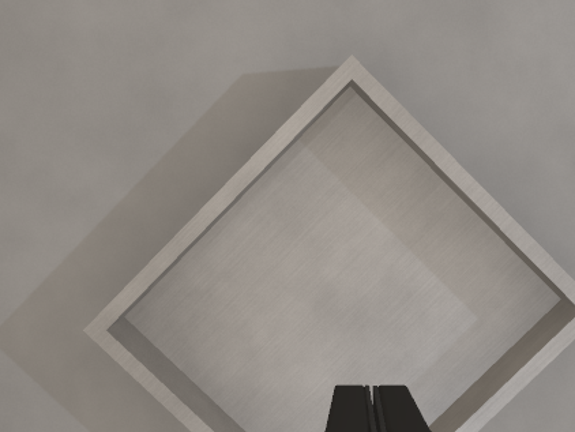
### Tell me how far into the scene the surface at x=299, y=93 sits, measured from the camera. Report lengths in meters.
0.285 m.

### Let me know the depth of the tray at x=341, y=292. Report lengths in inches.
11.3 in.

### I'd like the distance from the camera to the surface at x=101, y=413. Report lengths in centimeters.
30.5 cm.

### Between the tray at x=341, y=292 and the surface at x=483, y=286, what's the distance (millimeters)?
68 mm.

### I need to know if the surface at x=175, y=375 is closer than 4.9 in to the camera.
No.

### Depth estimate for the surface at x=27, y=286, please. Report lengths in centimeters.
30.2 cm.

